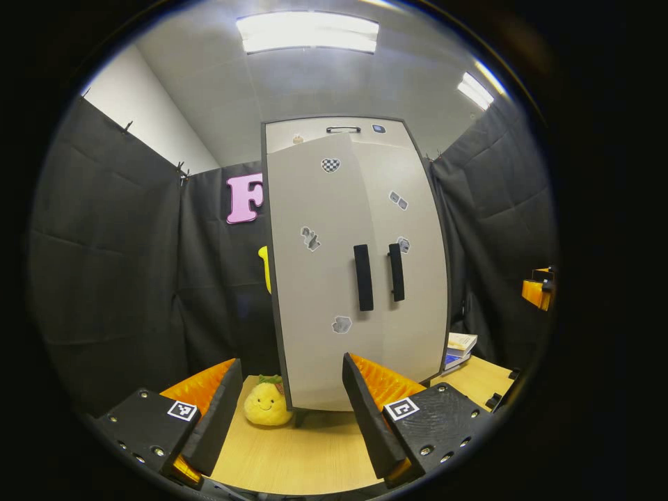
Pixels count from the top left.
What is the true 3D distance from the spot at 129,235 to the yellow plush toy at 266,402? (Unit: cm) Return JSON. Answer: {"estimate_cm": 106.6}
What's the depth to the yellow plush toy at 266,402? (Unit: cm) Return JSON. Answer: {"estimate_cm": 53.7}
Estimate the real-world distance between the spot at 215,321 and the spot at 194,300. (Unit: cm) Return JSON. Answer: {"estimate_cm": 19.8}
How far is the spot at 473,197 to the spot at 225,337? (Unit: cm) Return JSON. Answer: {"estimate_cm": 185.0}
Which is nearer in depth, the spot at 215,321 or the spot at 129,235? Return JSON. Answer: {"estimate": "spot at 129,235"}
What's the depth to the spot at 248,223? (Unit: cm) Return JSON. Answer: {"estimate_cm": 123.9}
Tell me the distance between the camera and the spot at 225,337. (Unit: cm) Return JSON. Answer: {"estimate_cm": 112.2}
